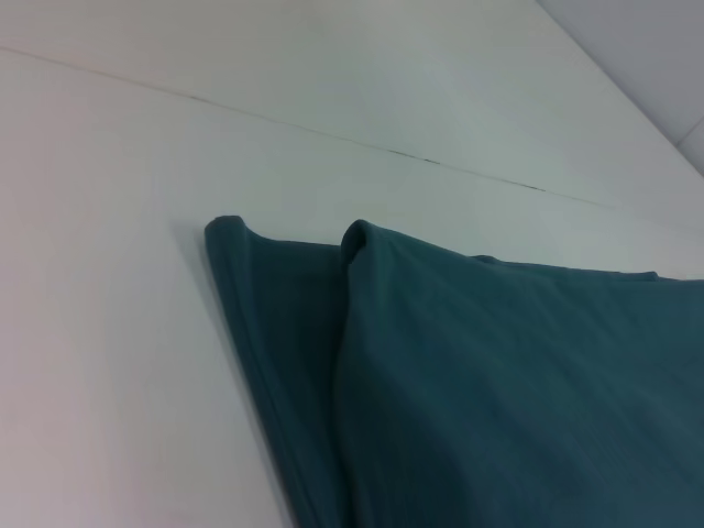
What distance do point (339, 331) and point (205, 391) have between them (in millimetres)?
68

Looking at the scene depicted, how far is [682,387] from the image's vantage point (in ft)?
1.351

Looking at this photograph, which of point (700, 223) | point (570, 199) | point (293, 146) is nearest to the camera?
point (293, 146)

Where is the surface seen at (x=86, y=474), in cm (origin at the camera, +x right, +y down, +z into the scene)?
(-7.4, 5.9, 19.5)

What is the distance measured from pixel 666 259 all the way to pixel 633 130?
0.328m

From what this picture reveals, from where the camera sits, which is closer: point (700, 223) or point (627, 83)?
point (700, 223)

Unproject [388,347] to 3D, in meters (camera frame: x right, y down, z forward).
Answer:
(0.018, 0.031, 0.267)

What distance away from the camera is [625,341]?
0.426 m

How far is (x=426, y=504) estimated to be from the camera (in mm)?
224

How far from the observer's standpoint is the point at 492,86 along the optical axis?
0.665 meters

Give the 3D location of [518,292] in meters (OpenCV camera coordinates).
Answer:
(0.101, 0.013, 0.390)

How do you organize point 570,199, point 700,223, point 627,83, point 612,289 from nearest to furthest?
point 612,289, point 570,199, point 700,223, point 627,83

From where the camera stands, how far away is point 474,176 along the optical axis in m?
0.488

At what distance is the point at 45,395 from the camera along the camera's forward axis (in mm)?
205

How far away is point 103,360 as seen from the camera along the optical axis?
0.224 m

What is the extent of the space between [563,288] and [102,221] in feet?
0.950

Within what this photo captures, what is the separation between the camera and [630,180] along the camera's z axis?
0.694 metres

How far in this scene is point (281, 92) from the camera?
0.419 metres

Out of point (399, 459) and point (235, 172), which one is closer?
point (399, 459)

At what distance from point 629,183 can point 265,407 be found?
56.2cm

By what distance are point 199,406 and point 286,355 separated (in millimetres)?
43

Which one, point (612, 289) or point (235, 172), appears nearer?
point (235, 172)

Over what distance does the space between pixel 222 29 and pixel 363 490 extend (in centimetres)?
32.3
